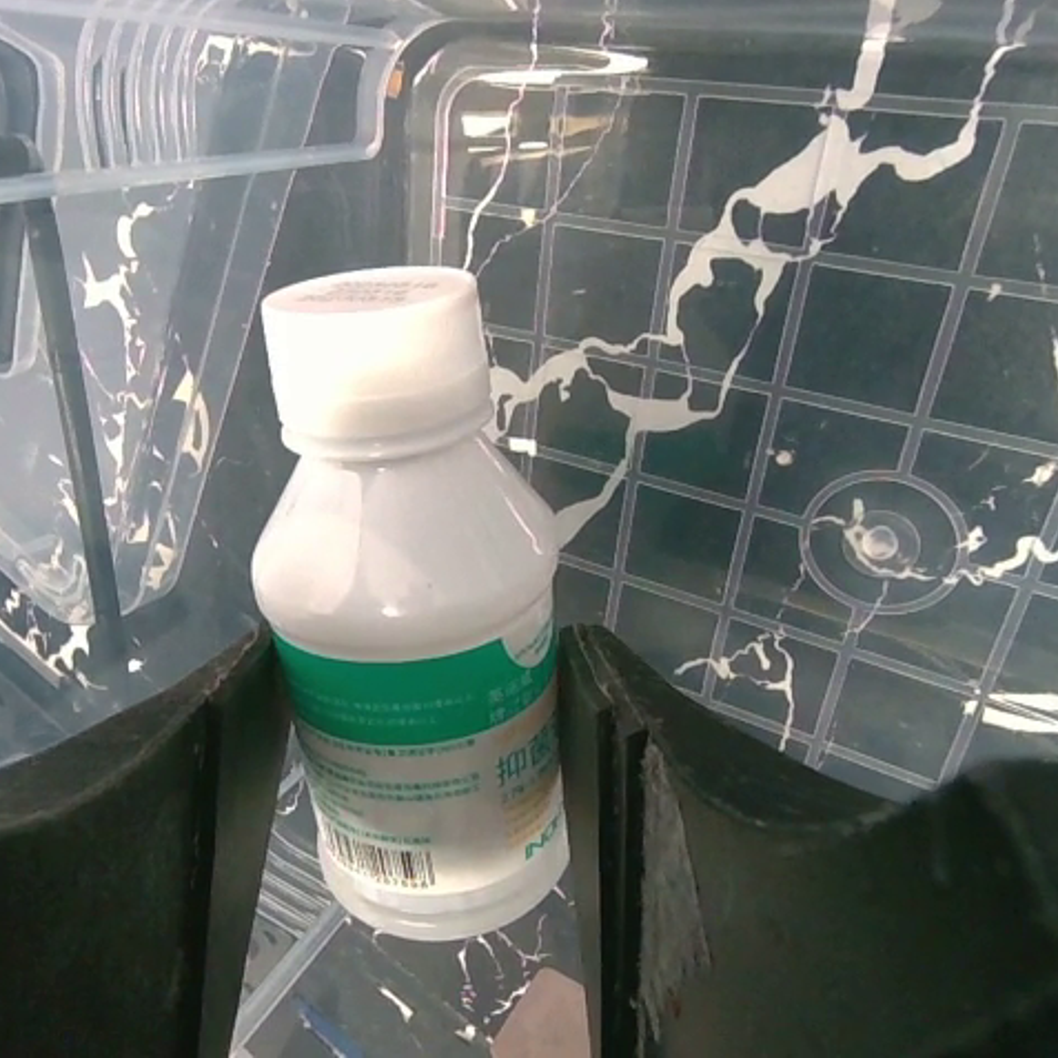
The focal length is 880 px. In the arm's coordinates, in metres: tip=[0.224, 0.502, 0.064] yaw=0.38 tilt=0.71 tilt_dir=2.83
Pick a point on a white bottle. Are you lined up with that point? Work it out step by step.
White bottle: at (407, 553)
Going straight down, the gripper lands at: (426, 632)
Error right in the picture ≈ 0.014 m, ignoring height (the point only appears left of the landing spot because of the viewpoint)
Error up in the picture ≈ 0.030 m
Picture right, in the arm's axes = (cos(yaw), sin(yaw)) = (cos(0.38), sin(0.38)) = (0.929, 0.371)
Picture up, in the arm's axes = (-sin(yaw), cos(yaw)) = (-0.371, 0.929)
Move = error right × picture right + error up × picture up = 0.014 × (0.929, 0.371) + 0.030 × (-0.371, 0.929) = (0.002, 0.033) m
Target = tip + move = (0.224, 0.502) + (0.002, 0.033) = (0.226, 0.535) m
Distance to move = √(0.002² + 0.033²) = 0.033 m
Lined up (within 0.02 m)? 0.033 ≥ 0.02, so no
